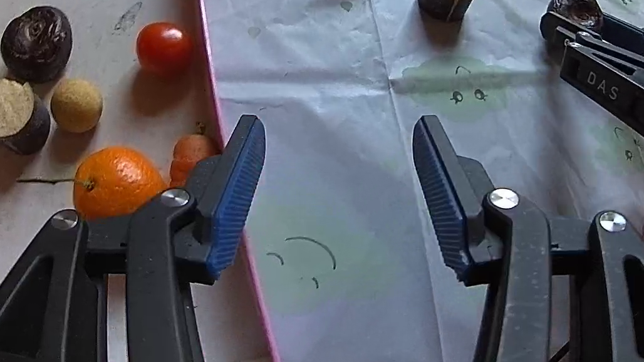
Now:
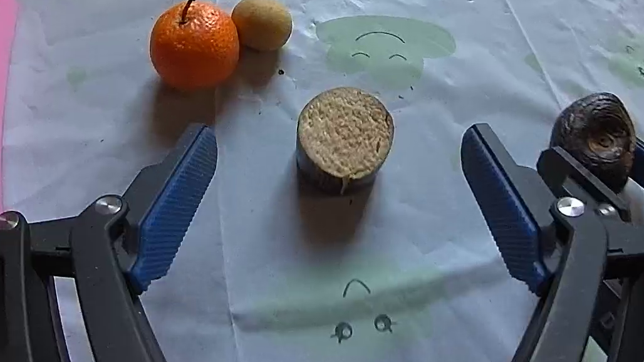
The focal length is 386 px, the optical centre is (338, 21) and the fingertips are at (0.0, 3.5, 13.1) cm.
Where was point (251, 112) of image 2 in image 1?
out of view
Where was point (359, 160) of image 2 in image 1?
out of view
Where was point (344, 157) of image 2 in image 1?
out of view
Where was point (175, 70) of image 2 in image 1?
out of view
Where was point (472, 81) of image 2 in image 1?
out of view
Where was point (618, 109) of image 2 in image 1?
out of view
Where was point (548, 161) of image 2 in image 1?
[548, 19]
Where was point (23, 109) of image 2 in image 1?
out of view
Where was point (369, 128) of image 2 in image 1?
out of view
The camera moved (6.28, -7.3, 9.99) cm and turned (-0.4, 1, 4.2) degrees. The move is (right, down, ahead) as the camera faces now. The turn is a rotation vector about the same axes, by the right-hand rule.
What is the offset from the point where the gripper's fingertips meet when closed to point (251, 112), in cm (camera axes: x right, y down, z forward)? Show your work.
Match in image 1: out of view, so can't triangulate
Depth: about 15.7 cm
Right of the camera = (x - centre x) * depth / focal length = (251 - 338) * 15.7 / 386 = -3.5 cm
Down from the camera = (y - centre y) * depth / focal length = (112 - 21) * 15.7 / 386 = 3.7 cm
From the fingertips = (right, down, depth) - fingertips = (-3.5, 3.7, 15.7) - (0.0, 3.5, 13.1) = (-3.5, 0.2, 2.6) cm
If I closed now, would that point be between the fingertips? no
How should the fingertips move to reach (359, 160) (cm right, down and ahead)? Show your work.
Match in image 1: out of view, so can't triangulate
Depth: about 12.4 cm
Right of the camera: about 0.7 cm
Down from the camera: about 4.7 cm
From the fingertips = (right, down, depth) - fingertips = (0.7, 4.7, 12.4) - (0.0, 3.5, 13.1) = (0.7, 1.2, -0.7) cm
If I closed now, would that point be between the fingertips? yes
